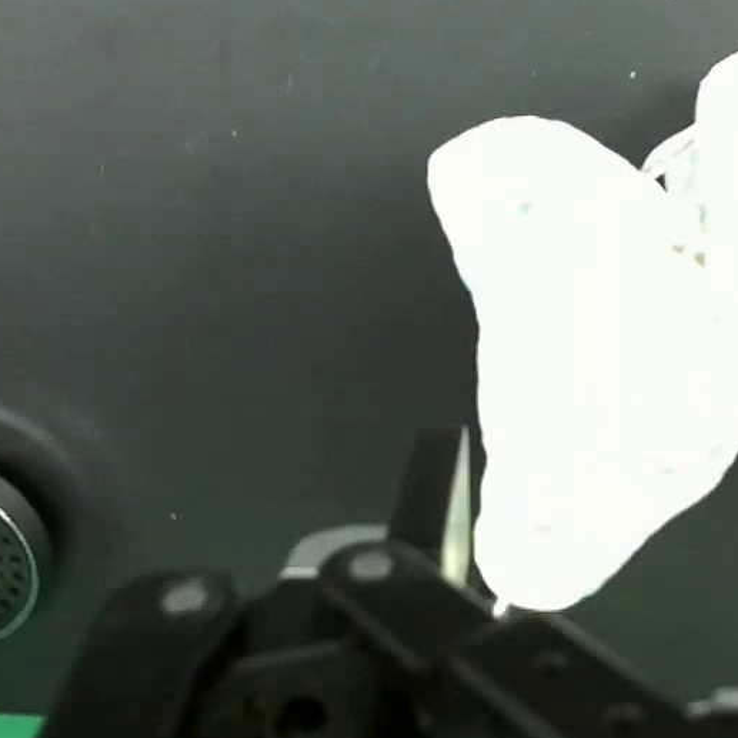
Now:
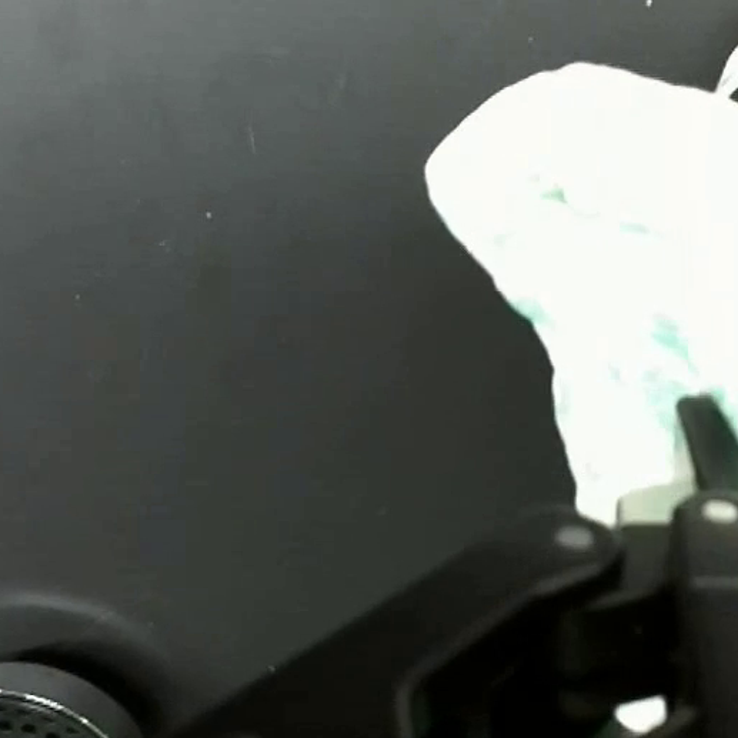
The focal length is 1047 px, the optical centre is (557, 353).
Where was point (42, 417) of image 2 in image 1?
[38, 257]
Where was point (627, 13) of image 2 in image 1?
[613, 75]
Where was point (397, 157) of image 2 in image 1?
[402, 131]
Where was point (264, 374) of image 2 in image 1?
[241, 272]
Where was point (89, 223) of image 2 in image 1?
[131, 110]
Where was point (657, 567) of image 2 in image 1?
on the gripper
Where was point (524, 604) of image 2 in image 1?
on the gripper
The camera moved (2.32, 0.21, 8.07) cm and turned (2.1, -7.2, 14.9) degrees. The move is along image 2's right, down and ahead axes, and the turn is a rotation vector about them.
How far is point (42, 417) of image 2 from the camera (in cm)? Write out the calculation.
Same point in image 1: (38, 257)
Lens distortion: small
Corrected for the turn = (38, 257) rotated by (-2.1, 7.2, -14.9) degrees = (190, 412)
Shift in x = 190 − 42 = 148 px
Pixels from centre = 190 − 557 = -367 px
Depth = (focal length × move right − pixels from centre × move ahead) ÷ shift = (1047 × 2.32 − (-367) × 8.07) ÷ 148 = (2429.04 − (-2961.69)) ÷ 148 = 5390.73 ÷ 148 = 36.4 cm
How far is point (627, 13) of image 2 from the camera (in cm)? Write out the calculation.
Same point in image 1: (613, 75)
Lens distortion: small
Corrected for the turn = (613, 75) rotated by (-2.1, 7.2, -14.9) degrees = (675, 91)
Shift in y = 91 − 13 = 78 px
Pixels from centre = 91 − 353 = -262 px
Depth = (focal length × move down − pixels from centre × move ahead) ÷ shift = (1047 × 0.21 − (-262) × 8.07) ÷ 78 = (219.87 − (-2114.34)) ÷ 78 = 2334.21 ÷ 78 = 29.9 cm
